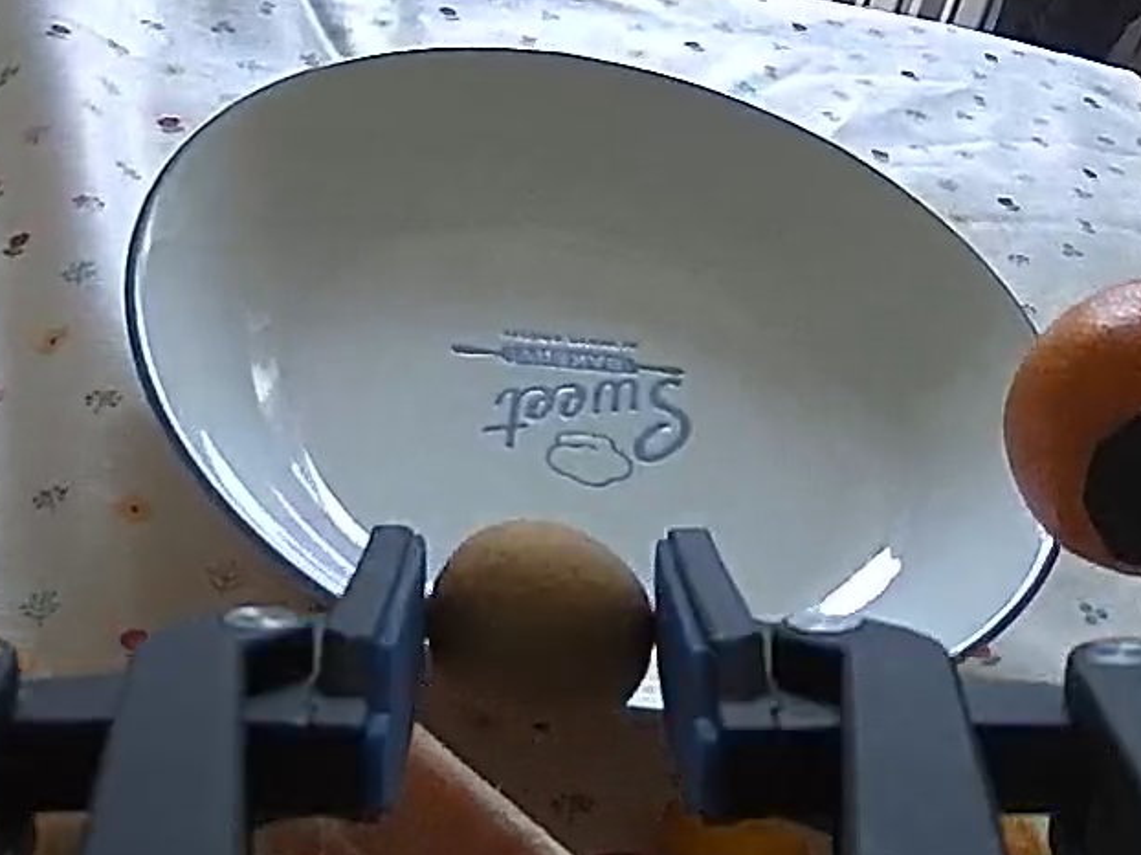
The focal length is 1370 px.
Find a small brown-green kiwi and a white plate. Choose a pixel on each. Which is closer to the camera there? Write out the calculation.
Small brown-green kiwi: pixel (536, 606), depth ≈ 13.4 cm
White plate: pixel (444, 292), depth ≈ 32.7 cm
Compare the depths: 13.4 < 32.7
Closer: small brown-green kiwi
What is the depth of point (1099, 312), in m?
0.169
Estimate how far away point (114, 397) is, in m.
0.272
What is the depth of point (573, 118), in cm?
36.1
